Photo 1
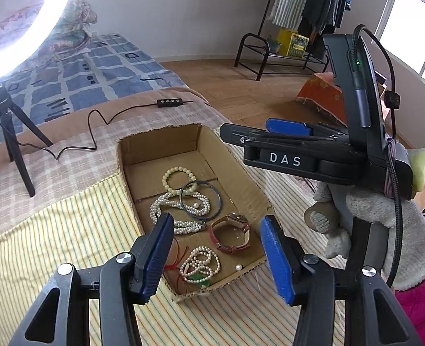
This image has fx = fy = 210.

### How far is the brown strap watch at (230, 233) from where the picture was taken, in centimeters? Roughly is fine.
Around 31 cm

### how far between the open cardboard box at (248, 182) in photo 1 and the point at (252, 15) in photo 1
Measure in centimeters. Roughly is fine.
Around 215 cm

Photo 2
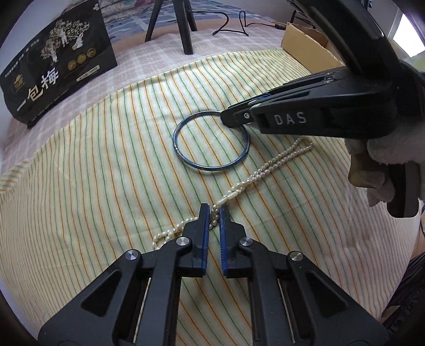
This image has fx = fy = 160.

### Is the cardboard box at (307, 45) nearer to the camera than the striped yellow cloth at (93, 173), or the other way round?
The striped yellow cloth

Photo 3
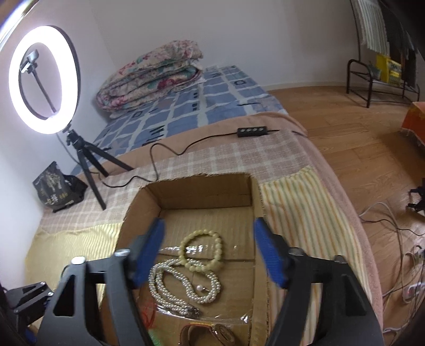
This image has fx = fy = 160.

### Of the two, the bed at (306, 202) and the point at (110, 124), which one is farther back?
The point at (110, 124)

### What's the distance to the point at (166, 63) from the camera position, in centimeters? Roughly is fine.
Around 74 cm

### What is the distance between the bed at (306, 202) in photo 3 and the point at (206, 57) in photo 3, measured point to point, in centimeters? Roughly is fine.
Around 139 cm

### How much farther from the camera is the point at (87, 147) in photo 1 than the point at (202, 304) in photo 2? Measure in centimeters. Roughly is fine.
27 cm

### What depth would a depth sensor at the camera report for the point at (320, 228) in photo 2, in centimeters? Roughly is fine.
Around 12 cm

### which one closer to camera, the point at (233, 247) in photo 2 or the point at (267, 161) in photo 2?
The point at (233, 247) in photo 2

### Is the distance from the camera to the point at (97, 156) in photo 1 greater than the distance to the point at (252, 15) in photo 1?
No

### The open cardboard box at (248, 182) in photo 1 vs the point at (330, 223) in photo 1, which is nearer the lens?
The point at (330, 223) in photo 1

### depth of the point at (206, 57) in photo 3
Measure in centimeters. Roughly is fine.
Around 111 cm

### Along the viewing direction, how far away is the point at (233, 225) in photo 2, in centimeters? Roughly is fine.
Around 9 cm

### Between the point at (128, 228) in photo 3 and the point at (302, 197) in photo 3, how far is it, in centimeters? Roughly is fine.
Around 25 cm

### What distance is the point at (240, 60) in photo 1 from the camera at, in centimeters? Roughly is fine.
Around 192 cm

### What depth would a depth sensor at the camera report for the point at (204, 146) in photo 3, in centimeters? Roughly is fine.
Around 37 cm

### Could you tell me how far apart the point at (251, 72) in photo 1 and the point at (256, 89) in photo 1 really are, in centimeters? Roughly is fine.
Around 42 cm

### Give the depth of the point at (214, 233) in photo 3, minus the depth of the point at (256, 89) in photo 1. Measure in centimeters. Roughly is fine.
-132 cm

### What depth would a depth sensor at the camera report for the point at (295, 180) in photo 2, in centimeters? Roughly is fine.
Around 13 cm

